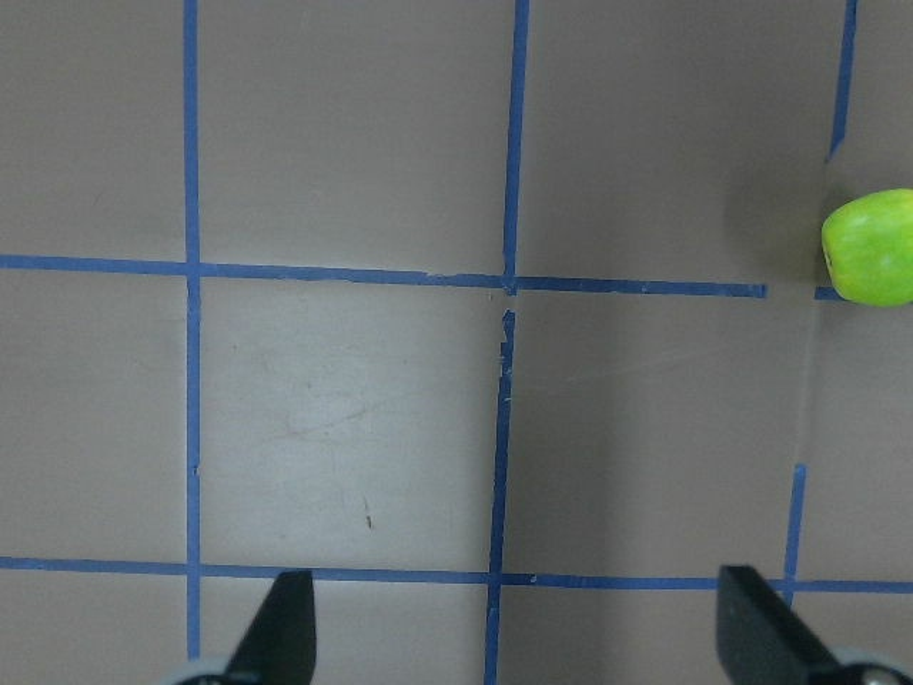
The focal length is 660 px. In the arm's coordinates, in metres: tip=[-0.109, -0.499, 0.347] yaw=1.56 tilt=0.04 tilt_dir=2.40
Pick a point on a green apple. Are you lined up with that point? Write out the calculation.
Green apple: pixel (866, 236)
Spot straight below the gripper: (466, 383)
Offset right in the image: about 0.277 m
Offset up in the image: about 0.102 m
Image right, in the arm's axes = (cos(yaw), sin(yaw)) = (cos(1.56), sin(1.56)) = (0.011, 1.000)
Image up, in the arm's axes = (-sin(yaw), cos(yaw)) = (-1.000, 0.011)
Move = offset right * image right + offset up * image up = 0.277 * (0.011, 1.000) + 0.102 * (-1.000, 0.011) = (-0.099, 0.278) m
New position = tip + move = (-0.109, -0.499) + (-0.099, 0.278) = (-0.208, -0.221) m
Distance to move = sqrt((-0.099)^2 + 0.278^2) = 0.295 m
Lined up (within 0.02 m)? 0.295 >= 0.02, so no
